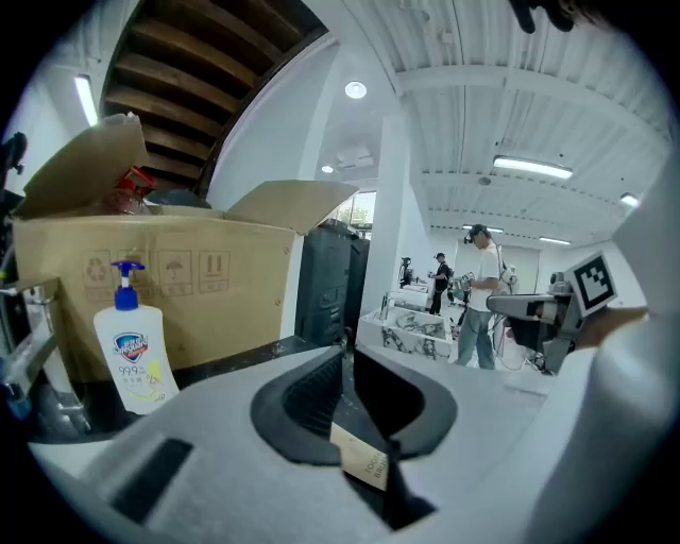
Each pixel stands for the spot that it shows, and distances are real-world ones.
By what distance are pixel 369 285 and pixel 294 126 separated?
3.926ft

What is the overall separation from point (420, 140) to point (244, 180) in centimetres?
223.2

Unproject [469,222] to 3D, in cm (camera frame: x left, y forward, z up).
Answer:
(-330.7, 352.9, 124.3)

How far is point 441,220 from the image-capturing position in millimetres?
3852

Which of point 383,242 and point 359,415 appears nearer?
point 359,415

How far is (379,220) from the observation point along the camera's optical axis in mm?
1292

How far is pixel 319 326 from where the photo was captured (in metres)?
0.976

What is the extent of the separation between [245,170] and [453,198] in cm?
393.3

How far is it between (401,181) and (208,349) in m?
1.502

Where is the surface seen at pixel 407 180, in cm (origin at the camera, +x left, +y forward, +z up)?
(-56.9, 127.7, 80.3)

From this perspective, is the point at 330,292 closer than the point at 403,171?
Yes

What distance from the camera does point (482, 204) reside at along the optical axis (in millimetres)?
2895

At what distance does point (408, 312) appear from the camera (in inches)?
41.27

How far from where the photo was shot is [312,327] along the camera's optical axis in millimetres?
941

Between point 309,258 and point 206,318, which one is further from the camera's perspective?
point 309,258

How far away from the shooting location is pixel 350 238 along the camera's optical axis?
120.7 cm

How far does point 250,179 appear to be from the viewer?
2.766 feet
